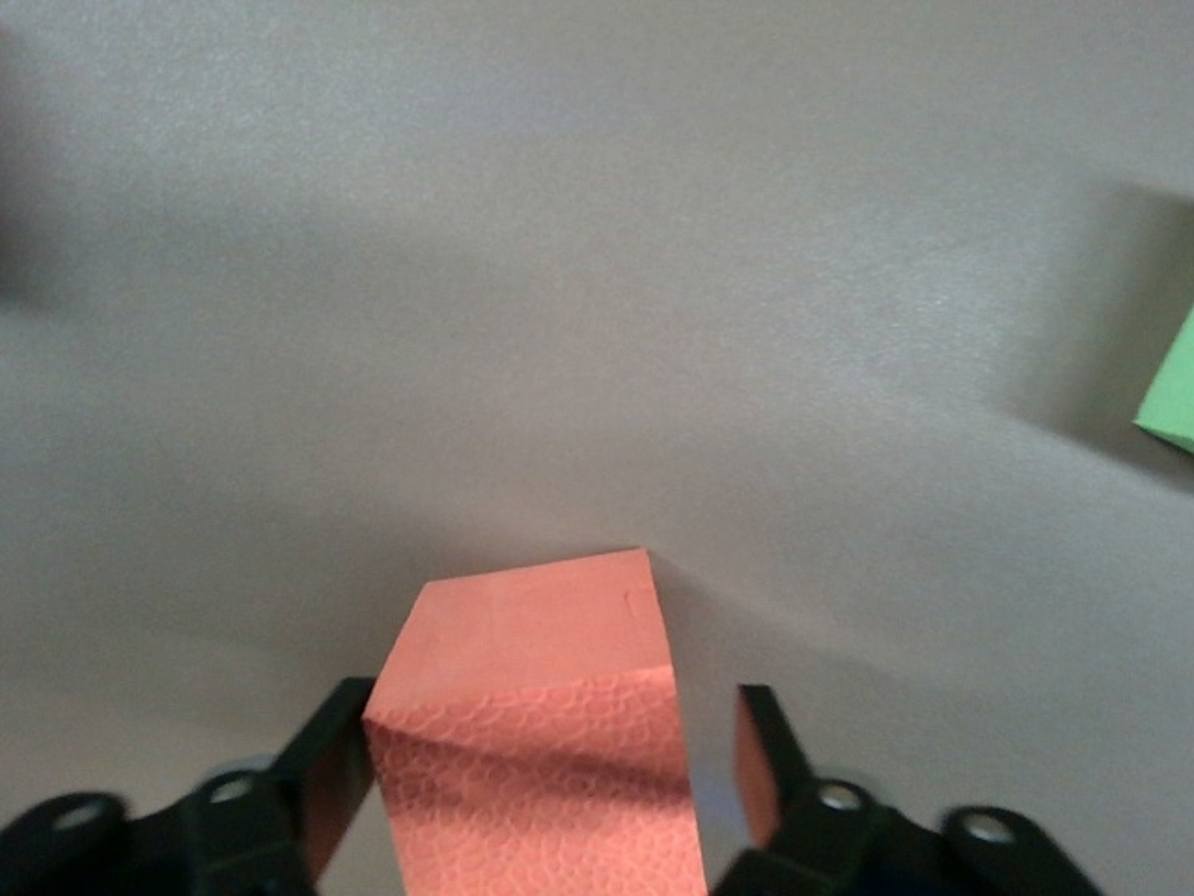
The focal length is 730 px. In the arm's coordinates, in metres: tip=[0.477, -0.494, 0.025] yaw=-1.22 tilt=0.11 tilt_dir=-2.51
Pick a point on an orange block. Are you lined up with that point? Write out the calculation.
Orange block: at (532, 717)
Spot straight below the gripper: (557, 729)
Error right in the image ≈ -0.003 m
Error up in the image ≈ 0.022 m
Image right, in the arm's axes = (cos(yaw), sin(yaw)) = (cos(-1.22), sin(-1.22)) = (0.344, -0.939)
Image up, in the arm's axes = (-sin(yaw), cos(yaw)) = (0.939, 0.344)
Move = error right × image right + error up × image up = -0.003 × (0.344, -0.939) + 0.022 × (0.939, 0.344) = (0.020, 0.010) m
Target = tip + move = (0.477, -0.494) + (0.020, 0.010) = (0.497, -0.484) m
Distance to move = √(0.020² + 0.010²) = 0.022 m
Lined up (within 0.02 m)? 0.022 ≥ 0.02, so no
